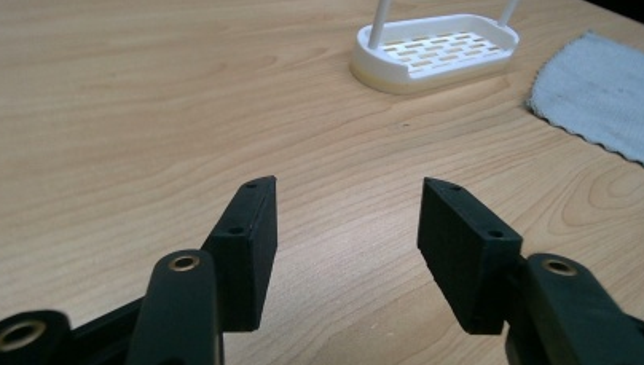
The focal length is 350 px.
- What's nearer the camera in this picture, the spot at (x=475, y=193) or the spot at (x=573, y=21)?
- The spot at (x=475, y=193).
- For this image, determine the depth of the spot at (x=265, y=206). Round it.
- 9 cm.
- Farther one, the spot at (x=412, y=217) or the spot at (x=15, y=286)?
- The spot at (x=412, y=217).
